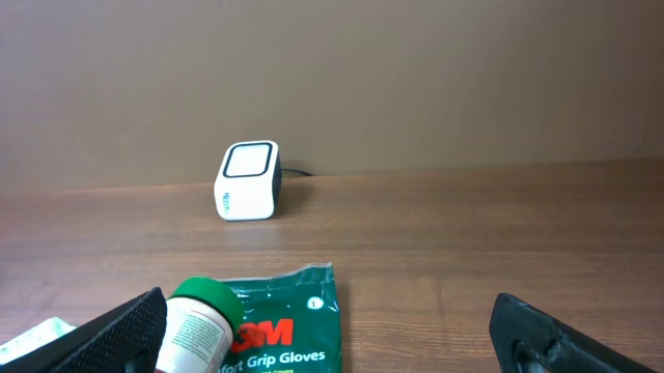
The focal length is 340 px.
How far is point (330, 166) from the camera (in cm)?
63.6
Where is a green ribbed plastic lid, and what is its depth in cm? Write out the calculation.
Location: (203, 289)
Endpoints: (182, 282), (243, 315)
Apparent span = sqrt((243 - 182)**2 + (315 - 282)**2) = 69 px
Real span ~ 5.9 cm
Distance from the camera = focal length * real span / apparent span = 340 * 5.9 / 69 = 29.1 cm
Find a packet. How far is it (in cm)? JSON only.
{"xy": [286, 342], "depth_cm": 28.8}
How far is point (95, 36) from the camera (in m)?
0.561
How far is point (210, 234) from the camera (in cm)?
48.8
